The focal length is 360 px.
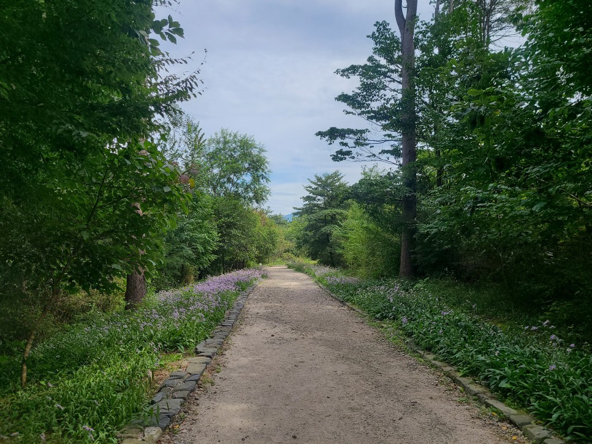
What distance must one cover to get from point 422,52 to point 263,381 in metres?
12.1

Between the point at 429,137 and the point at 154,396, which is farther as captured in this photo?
the point at 429,137

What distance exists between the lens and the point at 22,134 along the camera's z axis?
3.16 metres

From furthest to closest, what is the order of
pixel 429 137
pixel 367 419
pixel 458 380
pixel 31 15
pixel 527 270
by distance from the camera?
pixel 429 137 → pixel 527 270 → pixel 458 380 → pixel 367 419 → pixel 31 15

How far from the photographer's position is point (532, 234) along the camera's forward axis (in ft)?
17.4

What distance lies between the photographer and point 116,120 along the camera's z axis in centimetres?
326

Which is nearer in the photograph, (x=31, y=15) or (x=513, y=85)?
(x=31, y=15)

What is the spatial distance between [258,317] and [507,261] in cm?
628

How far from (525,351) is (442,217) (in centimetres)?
319

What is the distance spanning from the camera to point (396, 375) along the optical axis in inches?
198

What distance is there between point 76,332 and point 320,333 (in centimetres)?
455

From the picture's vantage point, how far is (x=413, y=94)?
11.9m

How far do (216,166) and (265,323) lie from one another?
70.7ft

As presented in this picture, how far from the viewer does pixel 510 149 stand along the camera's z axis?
4.32 metres

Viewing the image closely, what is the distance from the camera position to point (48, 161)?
11.7 feet

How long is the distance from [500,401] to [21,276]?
226 inches

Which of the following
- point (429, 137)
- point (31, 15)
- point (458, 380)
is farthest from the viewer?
point (429, 137)

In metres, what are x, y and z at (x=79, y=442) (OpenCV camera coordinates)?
(-1.69, 1.72, 2.82)

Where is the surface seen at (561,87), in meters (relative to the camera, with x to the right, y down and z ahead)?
(2.78, -1.42, 3.79)

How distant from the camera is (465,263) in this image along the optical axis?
34.7 ft

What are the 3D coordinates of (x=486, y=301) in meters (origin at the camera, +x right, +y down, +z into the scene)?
(4.59, 1.90, 8.67)

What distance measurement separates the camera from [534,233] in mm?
5359

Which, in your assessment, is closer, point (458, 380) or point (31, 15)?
point (31, 15)
